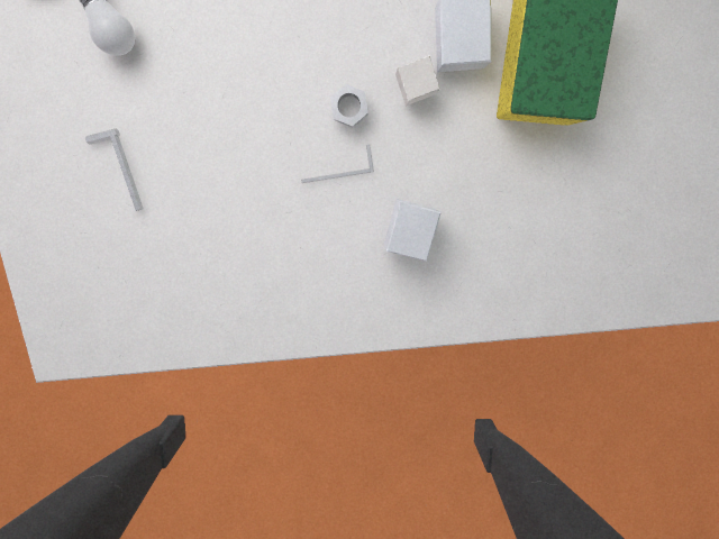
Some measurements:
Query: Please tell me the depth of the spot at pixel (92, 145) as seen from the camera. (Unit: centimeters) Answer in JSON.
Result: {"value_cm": 34.6}
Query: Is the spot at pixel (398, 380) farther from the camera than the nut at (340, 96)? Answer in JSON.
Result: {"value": true}
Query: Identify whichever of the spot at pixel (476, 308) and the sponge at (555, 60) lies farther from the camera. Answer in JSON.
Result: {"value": "spot at pixel (476, 308)"}
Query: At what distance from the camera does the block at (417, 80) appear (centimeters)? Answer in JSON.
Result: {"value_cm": 31.1}
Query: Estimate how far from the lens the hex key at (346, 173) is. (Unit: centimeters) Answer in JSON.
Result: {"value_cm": 34.6}
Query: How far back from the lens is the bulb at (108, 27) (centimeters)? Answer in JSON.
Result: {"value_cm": 30.2}
